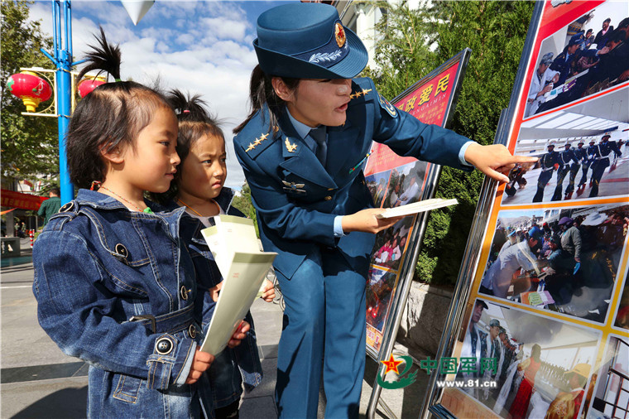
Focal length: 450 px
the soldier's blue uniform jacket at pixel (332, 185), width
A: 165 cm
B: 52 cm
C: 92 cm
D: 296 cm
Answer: B
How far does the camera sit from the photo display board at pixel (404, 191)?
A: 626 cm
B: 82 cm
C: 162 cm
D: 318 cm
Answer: C
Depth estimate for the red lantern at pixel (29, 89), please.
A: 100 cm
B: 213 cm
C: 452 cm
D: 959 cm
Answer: C
